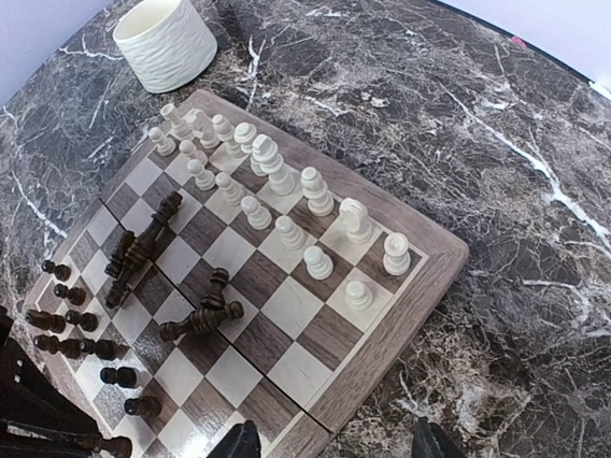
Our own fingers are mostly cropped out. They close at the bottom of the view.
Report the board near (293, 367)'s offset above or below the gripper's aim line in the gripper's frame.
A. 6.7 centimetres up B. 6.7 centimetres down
B
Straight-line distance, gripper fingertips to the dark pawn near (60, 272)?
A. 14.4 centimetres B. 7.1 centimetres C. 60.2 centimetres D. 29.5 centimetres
D
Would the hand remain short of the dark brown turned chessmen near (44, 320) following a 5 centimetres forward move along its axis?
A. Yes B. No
A
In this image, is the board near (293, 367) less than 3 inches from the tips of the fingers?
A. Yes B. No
B
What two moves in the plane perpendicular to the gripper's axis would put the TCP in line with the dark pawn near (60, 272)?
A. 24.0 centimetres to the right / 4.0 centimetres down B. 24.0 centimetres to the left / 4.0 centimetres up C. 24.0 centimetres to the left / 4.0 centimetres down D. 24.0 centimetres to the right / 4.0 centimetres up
C
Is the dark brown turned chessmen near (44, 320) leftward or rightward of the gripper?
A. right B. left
B
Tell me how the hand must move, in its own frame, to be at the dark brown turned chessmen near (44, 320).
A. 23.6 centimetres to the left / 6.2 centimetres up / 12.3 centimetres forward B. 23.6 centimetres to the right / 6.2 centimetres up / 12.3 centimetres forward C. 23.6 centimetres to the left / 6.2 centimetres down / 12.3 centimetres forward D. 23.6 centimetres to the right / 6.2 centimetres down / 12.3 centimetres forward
C
